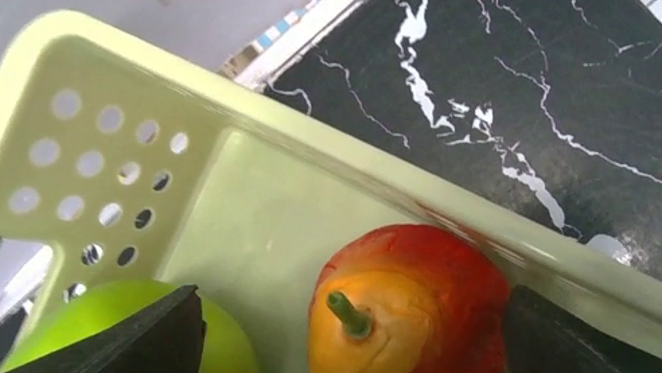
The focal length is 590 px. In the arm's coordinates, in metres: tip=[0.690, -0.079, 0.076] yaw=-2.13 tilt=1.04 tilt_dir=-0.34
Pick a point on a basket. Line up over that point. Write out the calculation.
Basket: at (137, 164)
Going straight down, the gripper lands at: (351, 298)
Error right in the image ≈ -0.078 m
Error up in the image ≈ 0.043 m
Image right, in the arm's axes = (cos(yaw), sin(yaw)) = (cos(-2.13), sin(-2.13)) = (-0.531, -0.848)
Image up, in the arm's axes = (-sin(yaw), cos(yaw)) = (0.848, -0.531)
Move = error right * image right + error up * image up = -0.078 * (-0.531, -0.848) + 0.043 * (0.848, -0.531) = (0.078, 0.043) m
New position = tip + move = (0.690, -0.079) + (0.078, 0.043) = (0.768, -0.036) m
Length of the move = sqrt(0.078^2 + 0.043^2) = 0.089 m
Already lined up (within 0.02 m)? 0.089 >= 0.02, so no
